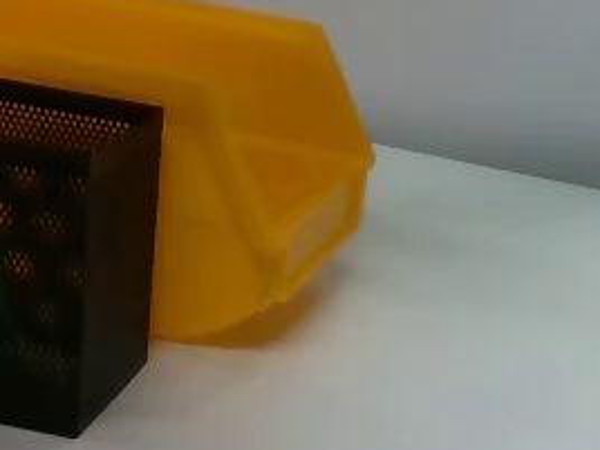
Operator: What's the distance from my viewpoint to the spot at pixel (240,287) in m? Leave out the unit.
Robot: 0.55
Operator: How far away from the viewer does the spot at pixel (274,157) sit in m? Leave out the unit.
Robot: 0.66
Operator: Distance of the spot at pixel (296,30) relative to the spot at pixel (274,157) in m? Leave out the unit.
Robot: 0.06
